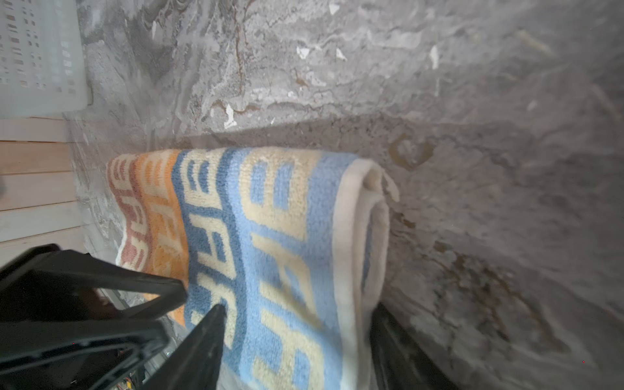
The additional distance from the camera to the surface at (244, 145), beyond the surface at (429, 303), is 5.0 cm.
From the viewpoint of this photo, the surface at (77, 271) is 12.7 cm away.
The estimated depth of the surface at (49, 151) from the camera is 50.8 cm.
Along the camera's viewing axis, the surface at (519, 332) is 6.8 cm out.
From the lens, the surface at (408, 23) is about 7.4 cm away.
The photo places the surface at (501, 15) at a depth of 6.1 cm.
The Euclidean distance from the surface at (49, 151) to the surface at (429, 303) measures 77.1 cm.
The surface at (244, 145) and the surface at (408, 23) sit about 9.5 cm from each other.
